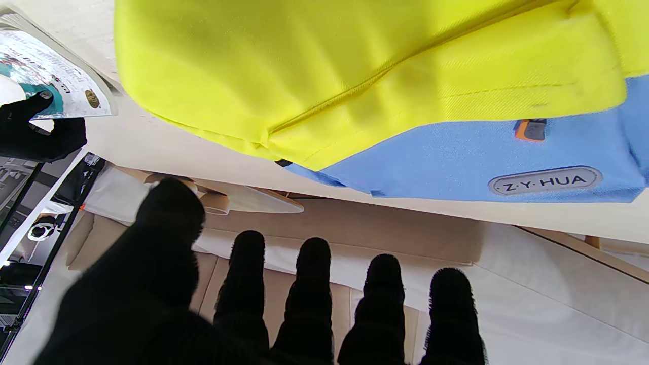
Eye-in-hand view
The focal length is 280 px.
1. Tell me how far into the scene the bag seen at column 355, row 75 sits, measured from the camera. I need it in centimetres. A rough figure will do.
approximately 17 cm
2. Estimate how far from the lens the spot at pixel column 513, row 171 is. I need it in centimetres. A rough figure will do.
approximately 20 cm
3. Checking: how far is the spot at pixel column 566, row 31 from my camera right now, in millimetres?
approximately 99 mm
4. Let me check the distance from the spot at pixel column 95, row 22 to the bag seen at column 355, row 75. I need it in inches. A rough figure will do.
approximately 11 in
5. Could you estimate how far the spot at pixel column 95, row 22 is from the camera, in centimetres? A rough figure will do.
approximately 27 cm
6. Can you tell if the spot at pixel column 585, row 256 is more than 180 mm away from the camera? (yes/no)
yes
